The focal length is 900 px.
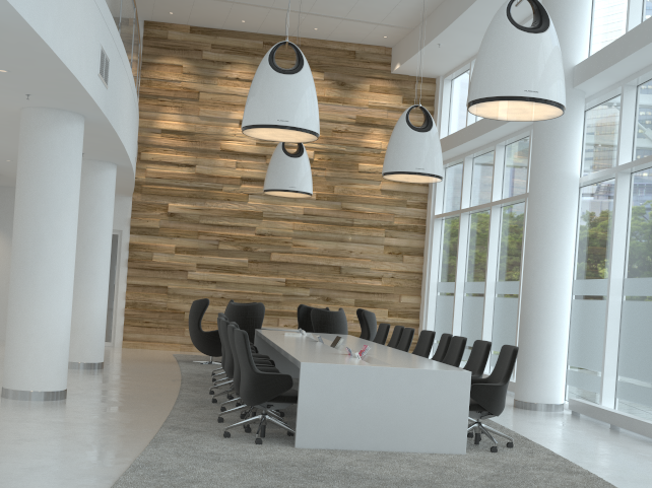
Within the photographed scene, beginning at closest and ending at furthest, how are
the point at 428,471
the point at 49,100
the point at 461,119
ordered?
1. the point at 428,471
2. the point at 49,100
3. the point at 461,119

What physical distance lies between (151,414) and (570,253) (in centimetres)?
597

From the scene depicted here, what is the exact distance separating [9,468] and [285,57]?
14.2m

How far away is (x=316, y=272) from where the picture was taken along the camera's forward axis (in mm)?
18973

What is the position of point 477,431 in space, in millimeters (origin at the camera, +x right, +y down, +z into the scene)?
(1411, 1745, 8230)

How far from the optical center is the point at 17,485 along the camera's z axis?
5587 millimetres

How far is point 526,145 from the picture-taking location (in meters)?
15.0

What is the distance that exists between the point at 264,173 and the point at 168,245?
2472mm

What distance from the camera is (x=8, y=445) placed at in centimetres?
690

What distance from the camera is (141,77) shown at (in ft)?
61.7

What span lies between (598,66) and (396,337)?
4.62 metres

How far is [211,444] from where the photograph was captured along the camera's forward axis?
7.42m

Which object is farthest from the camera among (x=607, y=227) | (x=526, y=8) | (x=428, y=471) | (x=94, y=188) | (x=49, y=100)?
(x=526, y=8)

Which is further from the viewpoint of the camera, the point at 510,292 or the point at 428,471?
the point at 510,292

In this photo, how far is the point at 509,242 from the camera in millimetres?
15370

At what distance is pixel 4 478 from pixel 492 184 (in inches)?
460

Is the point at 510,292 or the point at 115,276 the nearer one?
the point at 510,292

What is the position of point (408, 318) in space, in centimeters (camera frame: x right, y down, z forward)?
(177, 158, 1912)

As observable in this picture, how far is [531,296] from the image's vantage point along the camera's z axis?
39.0 ft

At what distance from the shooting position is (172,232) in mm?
18704

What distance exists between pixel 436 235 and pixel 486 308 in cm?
346

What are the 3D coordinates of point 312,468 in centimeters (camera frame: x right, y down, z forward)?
(-10, 168, 665)

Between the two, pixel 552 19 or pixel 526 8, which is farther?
pixel 526 8
